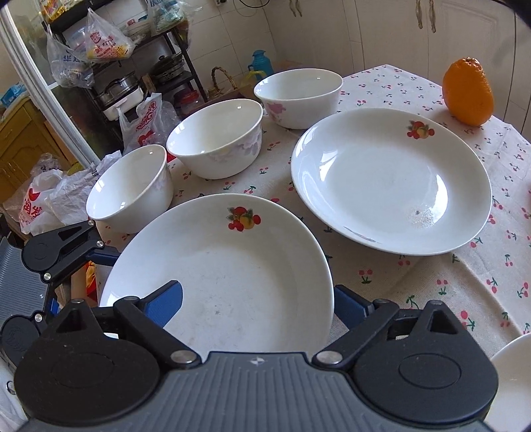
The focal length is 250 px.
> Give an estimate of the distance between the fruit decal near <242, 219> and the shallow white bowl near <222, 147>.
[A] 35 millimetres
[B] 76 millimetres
[B]
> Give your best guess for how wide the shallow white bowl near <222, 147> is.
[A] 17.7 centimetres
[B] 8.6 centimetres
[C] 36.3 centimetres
[B]
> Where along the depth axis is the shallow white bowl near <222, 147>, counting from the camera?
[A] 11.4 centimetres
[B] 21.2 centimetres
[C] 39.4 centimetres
[B]
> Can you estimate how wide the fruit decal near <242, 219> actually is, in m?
0.016 metres
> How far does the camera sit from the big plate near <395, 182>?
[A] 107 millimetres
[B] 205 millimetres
[B]
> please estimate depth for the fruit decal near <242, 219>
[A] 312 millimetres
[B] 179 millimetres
[B]
